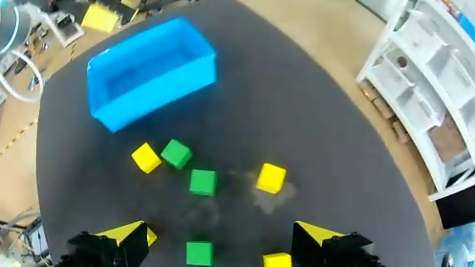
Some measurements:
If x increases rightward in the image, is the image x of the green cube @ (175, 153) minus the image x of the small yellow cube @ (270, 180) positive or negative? Negative.
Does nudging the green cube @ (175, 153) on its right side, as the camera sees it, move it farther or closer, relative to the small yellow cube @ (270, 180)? Farther.
